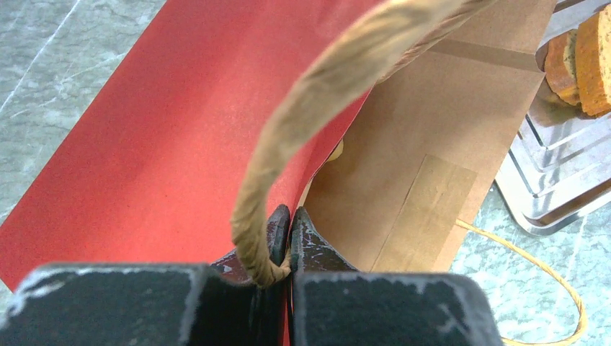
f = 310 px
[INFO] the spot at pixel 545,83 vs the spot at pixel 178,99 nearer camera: The spot at pixel 178,99.
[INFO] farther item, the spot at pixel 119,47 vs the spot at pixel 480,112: The spot at pixel 119,47.
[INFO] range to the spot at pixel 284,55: 26.6 cm.
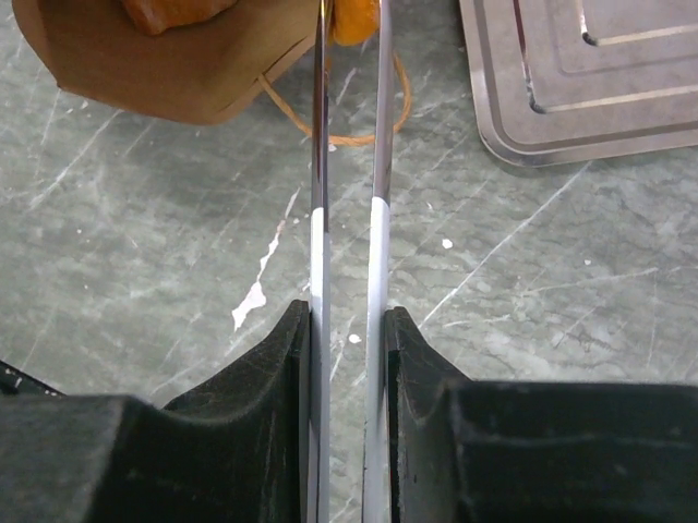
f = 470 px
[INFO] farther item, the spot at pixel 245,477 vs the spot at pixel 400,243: The spot at pixel 400,243.
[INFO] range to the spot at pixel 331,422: 33.9 cm.
